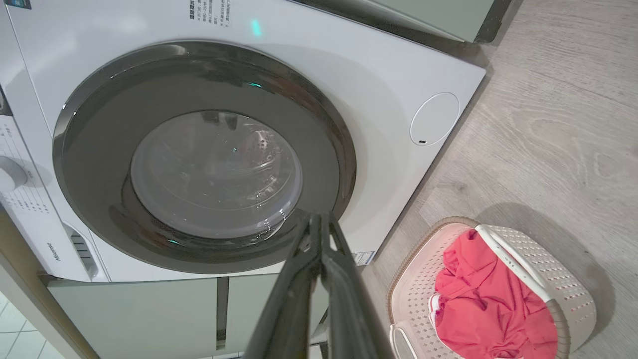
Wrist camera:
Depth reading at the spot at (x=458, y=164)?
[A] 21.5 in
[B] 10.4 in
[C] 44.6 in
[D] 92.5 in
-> [A]
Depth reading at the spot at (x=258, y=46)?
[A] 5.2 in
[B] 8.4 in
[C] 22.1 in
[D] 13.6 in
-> [D]
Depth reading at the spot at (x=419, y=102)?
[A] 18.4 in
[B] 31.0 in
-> [A]
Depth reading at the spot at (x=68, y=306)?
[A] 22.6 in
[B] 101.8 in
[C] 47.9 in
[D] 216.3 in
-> [A]
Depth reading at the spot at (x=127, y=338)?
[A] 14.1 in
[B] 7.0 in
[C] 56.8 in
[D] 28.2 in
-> [D]
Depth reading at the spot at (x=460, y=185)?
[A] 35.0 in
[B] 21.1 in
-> [B]
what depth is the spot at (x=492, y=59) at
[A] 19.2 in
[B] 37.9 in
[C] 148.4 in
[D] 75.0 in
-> [A]
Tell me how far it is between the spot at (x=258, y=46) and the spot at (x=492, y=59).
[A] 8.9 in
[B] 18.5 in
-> [B]
